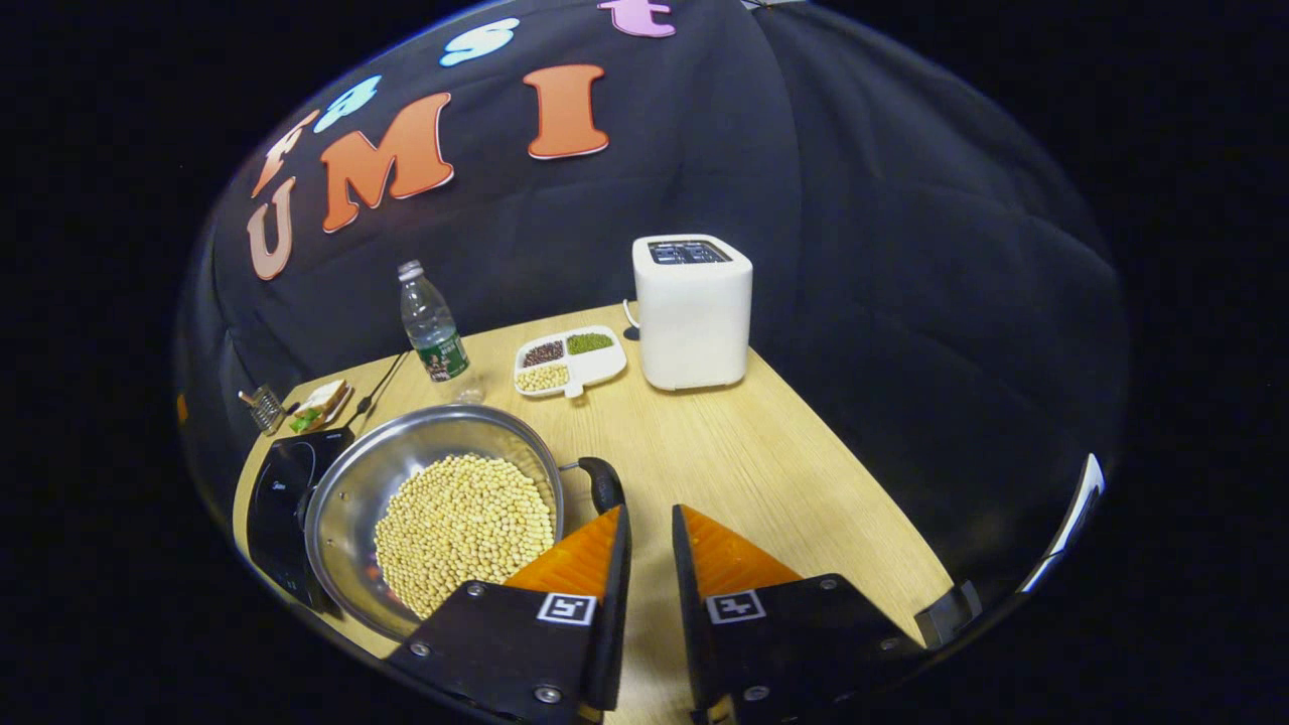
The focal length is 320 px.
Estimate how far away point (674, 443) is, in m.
0.309
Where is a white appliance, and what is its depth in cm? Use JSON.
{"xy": [691, 270], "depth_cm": 28.9}
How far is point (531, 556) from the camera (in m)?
0.191
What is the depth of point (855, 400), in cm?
64.8
